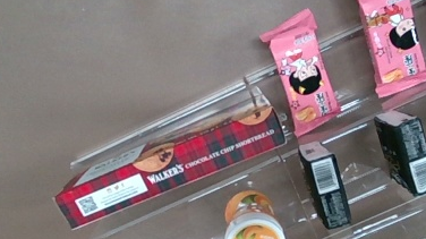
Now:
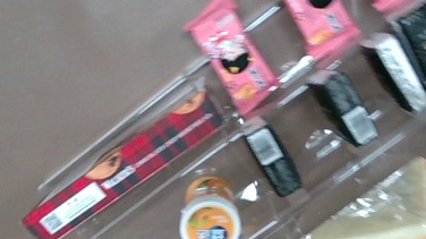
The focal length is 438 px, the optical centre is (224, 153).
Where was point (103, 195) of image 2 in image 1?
[146, 188]
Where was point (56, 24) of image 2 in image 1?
[126, 3]
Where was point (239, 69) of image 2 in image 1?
[306, 90]
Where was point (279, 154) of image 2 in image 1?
[336, 186]
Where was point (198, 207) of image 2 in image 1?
[249, 224]
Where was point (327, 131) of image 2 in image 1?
[371, 169]
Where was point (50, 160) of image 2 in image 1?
[87, 138]
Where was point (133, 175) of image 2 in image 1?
[180, 174]
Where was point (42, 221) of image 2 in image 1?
[77, 202]
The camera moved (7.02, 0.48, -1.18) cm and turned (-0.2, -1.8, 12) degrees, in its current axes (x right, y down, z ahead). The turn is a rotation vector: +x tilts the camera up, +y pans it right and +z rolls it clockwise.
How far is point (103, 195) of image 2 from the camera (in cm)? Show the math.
Same point in image 1: (146, 188)
Lens distortion: small
Without the rotation = (146, 188) rotated by (0.2, 1.8, -12) degrees = (169, 200)
Disparity in x = 169 − 103 = 66 px
Pixels from centre = 169 − 224 = -55 px
Depth = (focal length × move right − pixels from centre × move ahead) ÷ disparity = (438 × 7.02 − (-55) × (-1.18)) ÷ 66 = (3074.76 − 64.9) ÷ 66 = 3009.86 ÷ 66 = 45.6 cm
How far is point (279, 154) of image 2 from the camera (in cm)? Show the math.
Same point in image 1: (336, 186)
Lens distortion: small
Without the rotation = (336, 186) rotated by (0.2, 1.8, -12) degrees = (355, 159)
Disparity in x = 355 − 279 = 76 px
Pixels from centre = 355 − 224 = 131 px
Depth = (focal length × move right − pixels from centre × move ahead) ÷ disparity = (438 × 7.02 − 131 × (-1.18)) ÷ 76 = (3074.76 − (-154.58)) ÷ 76 = 3229.34 ÷ 76 = 42.5 cm
